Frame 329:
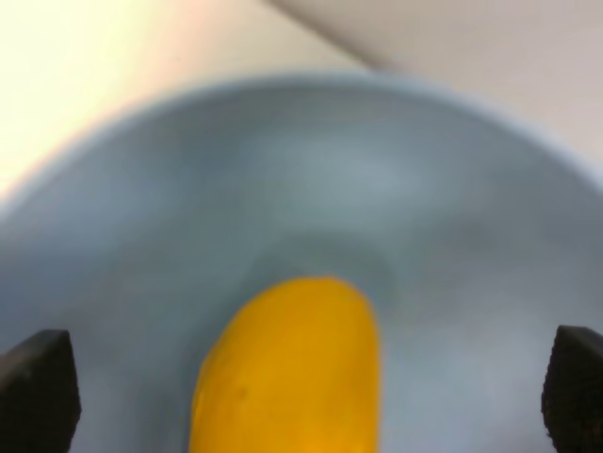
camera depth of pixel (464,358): 17.4 centimetres
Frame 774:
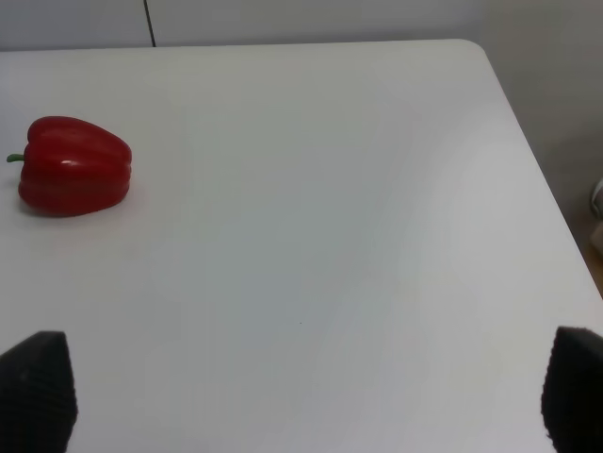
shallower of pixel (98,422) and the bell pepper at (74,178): pixel (98,422)
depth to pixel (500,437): 37.2 centimetres
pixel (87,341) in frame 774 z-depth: 41.8 centimetres
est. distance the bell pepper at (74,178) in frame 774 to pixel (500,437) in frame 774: 36.5 centimetres
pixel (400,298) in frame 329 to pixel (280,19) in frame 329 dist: 12.5 centimetres
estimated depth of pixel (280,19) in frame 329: 23.2 centimetres
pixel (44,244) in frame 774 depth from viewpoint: 47.6 centimetres
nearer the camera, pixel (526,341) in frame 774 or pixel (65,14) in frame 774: pixel (526,341) in frame 774
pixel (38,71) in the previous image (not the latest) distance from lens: 24.0 centimetres
